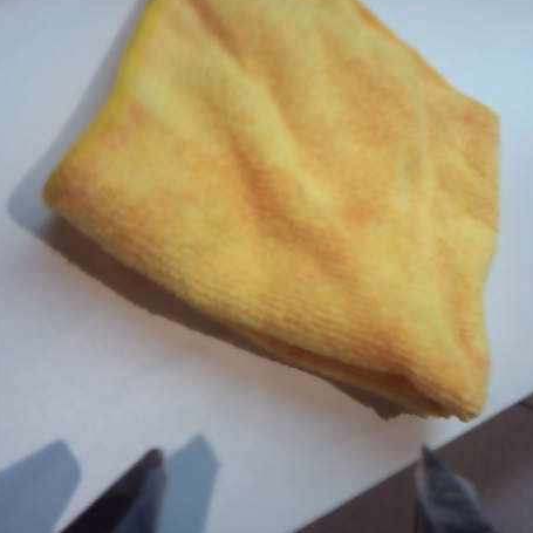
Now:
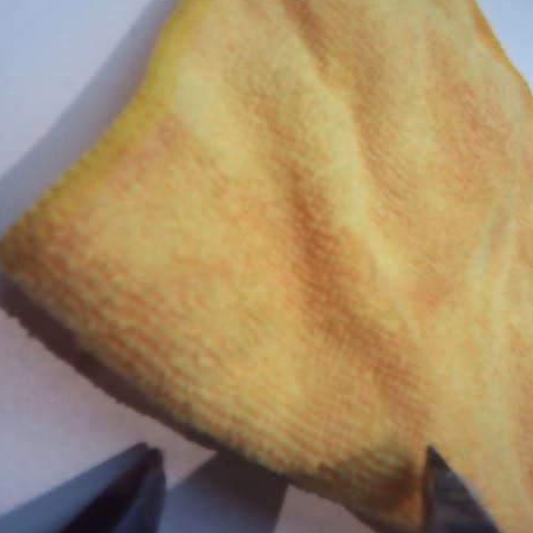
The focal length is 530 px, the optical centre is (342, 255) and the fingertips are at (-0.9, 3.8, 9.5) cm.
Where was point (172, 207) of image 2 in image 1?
[148, 159]
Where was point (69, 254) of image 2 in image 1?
[87, 184]
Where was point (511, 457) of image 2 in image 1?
[443, 324]
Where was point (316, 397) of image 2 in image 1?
[274, 277]
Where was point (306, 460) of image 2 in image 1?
[274, 316]
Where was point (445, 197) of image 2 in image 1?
[357, 143]
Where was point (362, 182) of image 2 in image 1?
[285, 137]
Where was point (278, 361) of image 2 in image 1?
[241, 254]
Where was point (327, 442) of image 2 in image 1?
[286, 305]
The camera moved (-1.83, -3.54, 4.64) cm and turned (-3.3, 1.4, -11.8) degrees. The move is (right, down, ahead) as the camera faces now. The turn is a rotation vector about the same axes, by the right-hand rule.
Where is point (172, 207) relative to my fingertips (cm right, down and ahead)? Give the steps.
Same point in image 1: (148, 159)
Lens distortion: small
With the camera's turn undone = (148, 159) rotated by (3.3, -1.4, 11.8) degrees = (158, 86)
Parallax in y = 86 − 207 = -121 px
Pixels from centre = 86 − 255 = -169 px
Depth = (focal length × move down − pixels from centre × move ahead) ÷ parallax = (530 × (-3.54) − (-169) × 4.64) ÷ (-121) = (-1876.2 − (-784.16)) ÷ (-121) = -1092.04 ÷ (-121) = 9.0 cm
Right of the camera = (x − centre x) × depth ÷ focal length = (172 − 342) × 9.0 ÷ 530 = -2.9 cm
Down from the camera = (y − centre y) × depth ÷ focal length = (207 − 255) × 9.0 ÷ 530 = -0.8 cm
From the fingertips = (right, down, depth) − fingertips = (-2.9, -0.8, 9.0) − (-0.9, 3.8, 9.5) = (-2.0, -4.6, -0.5) cm
Between the fingers? no
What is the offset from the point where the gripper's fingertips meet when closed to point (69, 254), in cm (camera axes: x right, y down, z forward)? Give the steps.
Same point in image 1: (87, 184)
Lens distortion: small
With the camera's turn undone = (87, 184) rotated by (3.3, -1.4, 11.8) degrees = (91, 98)
Parallax in y = 98 − 254 = -156 px
Pixels from centre = 98 − 255 = -157 px
Depth = (focal length × move down − pixels from centre × move ahead) ÷ parallax = (530 × (-3.54) − (-157) × 4.64) ÷ (-156) = (-1876.2 − (-728.48)) ÷ (-156) = -1147.72 ÷ (-156) = 7.4 cm
Right of the camera = (x − centre x) × depth ÷ focal length = (69 − 342) × 7.4 ÷ 530 = -3.8 cm
Down from the camera = (y − centre y) × depth ÷ focal length = (254 − 255) × 7.4 ÷ 530 = 0.0 cm
From the fingertips = (right, down, depth) − fingertips = (-3.8, 0.0, 7.4) − (-0.9, 3.8, 9.5) = (-2.9, -3.8, -2.1) cm
Between the fingers? no
